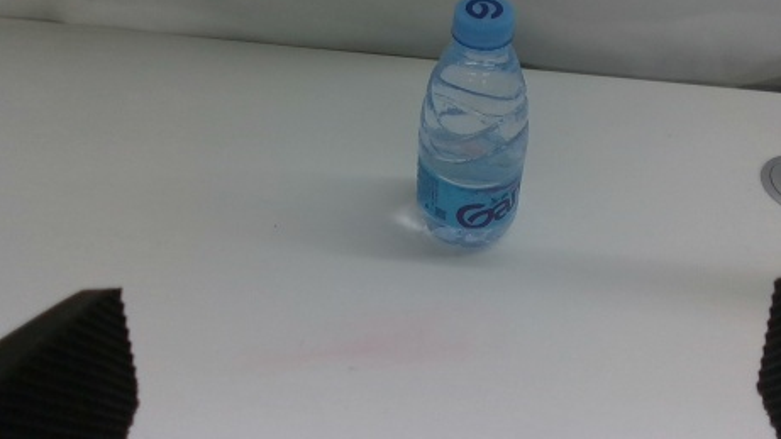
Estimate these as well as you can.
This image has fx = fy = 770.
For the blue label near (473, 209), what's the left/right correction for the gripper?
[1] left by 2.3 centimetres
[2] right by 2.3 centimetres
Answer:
[2] right by 2.3 centimetres
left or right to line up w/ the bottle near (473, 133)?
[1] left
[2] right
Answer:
[2] right
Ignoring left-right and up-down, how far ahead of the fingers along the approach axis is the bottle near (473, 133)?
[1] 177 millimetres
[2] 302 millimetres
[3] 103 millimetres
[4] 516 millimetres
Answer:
[2] 302 millimetres
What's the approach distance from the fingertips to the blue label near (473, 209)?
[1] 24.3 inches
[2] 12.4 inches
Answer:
[2] 12.4 inches
